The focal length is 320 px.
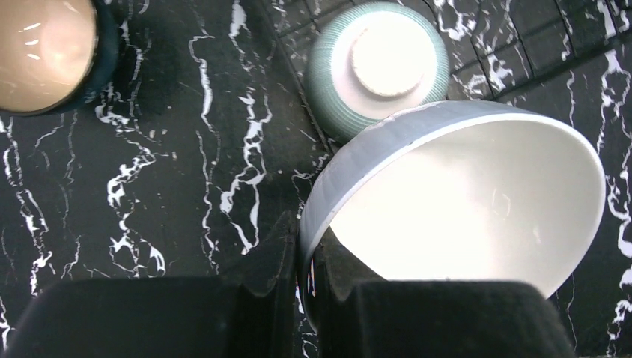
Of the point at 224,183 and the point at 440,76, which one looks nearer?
the point at 440,76

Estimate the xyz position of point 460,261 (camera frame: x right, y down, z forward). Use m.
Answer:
(0.072, 0.041, 0.162)

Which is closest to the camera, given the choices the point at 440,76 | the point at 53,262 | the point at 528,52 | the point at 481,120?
the point at 481,120

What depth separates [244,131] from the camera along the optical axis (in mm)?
292

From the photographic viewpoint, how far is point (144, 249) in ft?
1.002

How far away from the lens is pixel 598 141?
0.954ft

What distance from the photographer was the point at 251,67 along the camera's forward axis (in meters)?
0.286

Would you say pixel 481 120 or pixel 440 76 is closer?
pixel 481 120

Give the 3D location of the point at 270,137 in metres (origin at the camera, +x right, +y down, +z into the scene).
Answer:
(-0.041, -0.038, 0.293)

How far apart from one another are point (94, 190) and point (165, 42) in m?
0.153

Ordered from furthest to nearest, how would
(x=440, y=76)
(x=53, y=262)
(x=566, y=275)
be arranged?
(x=53, y=262) > (x=440, y=76) > (x=566, y=275)

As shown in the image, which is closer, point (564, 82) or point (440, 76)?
point (440, 76)

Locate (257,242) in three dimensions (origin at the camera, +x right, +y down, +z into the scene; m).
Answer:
(-0.056, 0.060, 0.304)

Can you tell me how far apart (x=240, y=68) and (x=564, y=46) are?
0.926 ft

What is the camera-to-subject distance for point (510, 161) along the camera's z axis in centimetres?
14.1

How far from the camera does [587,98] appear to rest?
28.7 cm

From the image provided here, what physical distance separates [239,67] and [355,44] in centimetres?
12.5

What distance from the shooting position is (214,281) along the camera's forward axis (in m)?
0.033

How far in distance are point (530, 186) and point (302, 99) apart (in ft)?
0.644

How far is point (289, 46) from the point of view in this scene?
0.284m

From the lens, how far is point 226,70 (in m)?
0.286

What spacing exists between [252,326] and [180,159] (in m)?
0.279

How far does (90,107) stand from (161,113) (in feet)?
0.219
